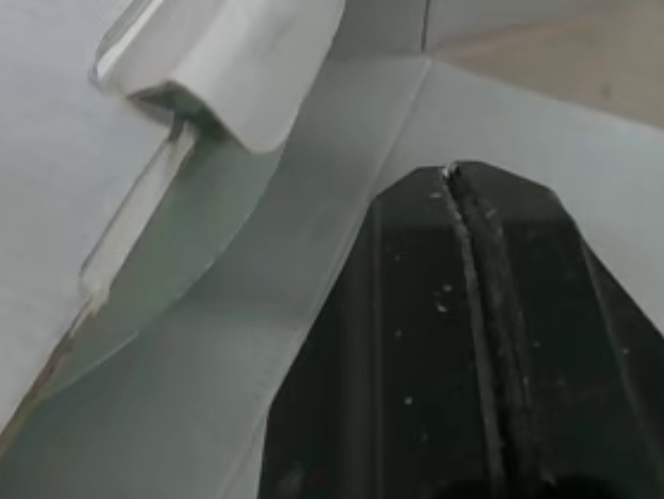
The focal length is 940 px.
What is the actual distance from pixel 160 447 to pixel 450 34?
0.340 feet

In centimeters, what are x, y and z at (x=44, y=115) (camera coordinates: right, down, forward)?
(-2.8, -1.3, 9.4)

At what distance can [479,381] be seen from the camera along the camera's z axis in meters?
0.064

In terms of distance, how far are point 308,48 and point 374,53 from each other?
93 mm

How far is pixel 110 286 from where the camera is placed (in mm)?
86

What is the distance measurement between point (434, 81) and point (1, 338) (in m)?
0.130

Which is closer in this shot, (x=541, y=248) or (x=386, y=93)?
(x=541, y=248)

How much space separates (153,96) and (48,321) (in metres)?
0.026

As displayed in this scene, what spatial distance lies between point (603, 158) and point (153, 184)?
11.7cm

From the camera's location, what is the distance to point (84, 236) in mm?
86

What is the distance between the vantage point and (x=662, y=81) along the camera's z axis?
0.192m

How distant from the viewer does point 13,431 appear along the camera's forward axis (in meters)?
0.078

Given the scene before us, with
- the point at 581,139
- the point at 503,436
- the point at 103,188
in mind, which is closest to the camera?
the point at 503,436

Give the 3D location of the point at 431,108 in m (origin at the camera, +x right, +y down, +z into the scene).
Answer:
(0.020, -0.029, 0.189)

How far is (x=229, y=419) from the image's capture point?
0.156 m

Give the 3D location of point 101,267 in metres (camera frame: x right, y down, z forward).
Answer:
(-0.020, 0.001, 0.084)

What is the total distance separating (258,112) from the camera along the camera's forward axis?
100 millimetres

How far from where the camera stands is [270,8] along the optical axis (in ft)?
0.328

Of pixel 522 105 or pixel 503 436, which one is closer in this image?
pixel 503 436

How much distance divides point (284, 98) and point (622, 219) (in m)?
0.093

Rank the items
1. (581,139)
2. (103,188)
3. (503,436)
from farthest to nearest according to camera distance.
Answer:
1. (581,139)
2. (103,188)
3. (503,436)

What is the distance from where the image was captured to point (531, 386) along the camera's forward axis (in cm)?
6.3
